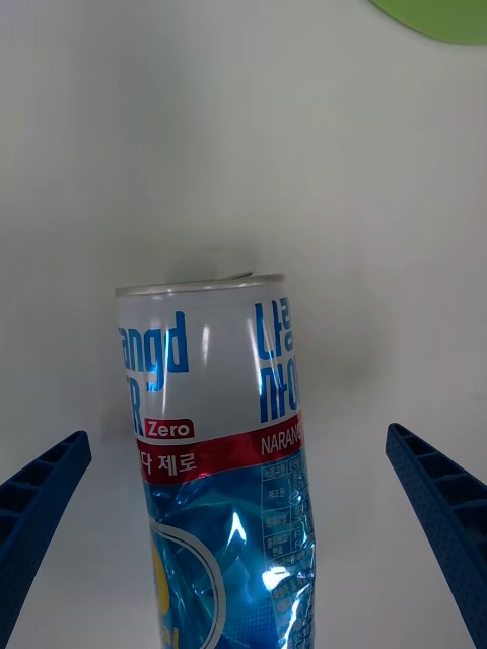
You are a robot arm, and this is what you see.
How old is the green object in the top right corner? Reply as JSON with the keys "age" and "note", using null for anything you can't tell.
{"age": null, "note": "The photo doesn't show how old it is."}
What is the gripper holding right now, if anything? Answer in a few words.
Nothing, its fingers are open
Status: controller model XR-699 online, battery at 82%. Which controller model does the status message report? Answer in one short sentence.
The controller model is XR-699.
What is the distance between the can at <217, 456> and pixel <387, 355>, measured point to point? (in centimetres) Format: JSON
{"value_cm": 9.7}
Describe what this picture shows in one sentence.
A tall white and blue can with Korean writing and a red band is on a pale surface, between two dark blue gripper fingers.
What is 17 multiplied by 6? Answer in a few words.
It is 102
